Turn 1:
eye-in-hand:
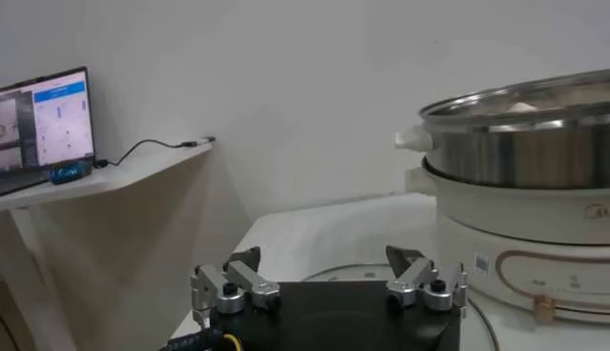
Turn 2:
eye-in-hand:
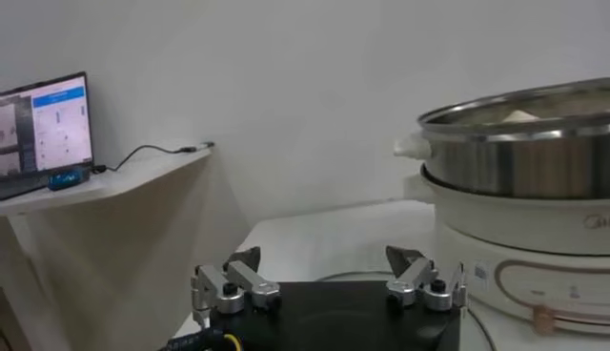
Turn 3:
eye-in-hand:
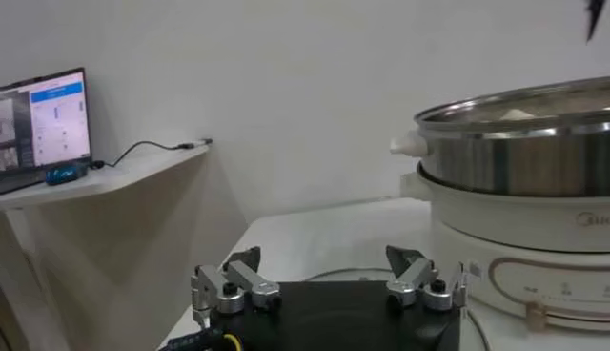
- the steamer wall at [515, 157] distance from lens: 285 millimeters
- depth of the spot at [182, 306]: 965 millimeters
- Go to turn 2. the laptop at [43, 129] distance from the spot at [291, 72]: 658 millimeters
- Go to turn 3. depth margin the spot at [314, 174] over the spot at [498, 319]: 450 millimeters
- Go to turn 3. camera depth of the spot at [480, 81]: 664 millimeters
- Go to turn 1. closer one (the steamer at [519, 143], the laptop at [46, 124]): the steamer
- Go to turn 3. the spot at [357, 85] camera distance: 711 millimeters
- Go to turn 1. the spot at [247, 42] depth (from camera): 725 millimeters
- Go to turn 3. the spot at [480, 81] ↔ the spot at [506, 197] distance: 469 millimeters
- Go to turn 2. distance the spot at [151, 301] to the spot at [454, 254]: 932 millimeters
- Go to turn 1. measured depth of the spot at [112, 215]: 917 millimeters
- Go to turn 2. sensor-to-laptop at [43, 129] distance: 803 millimeters
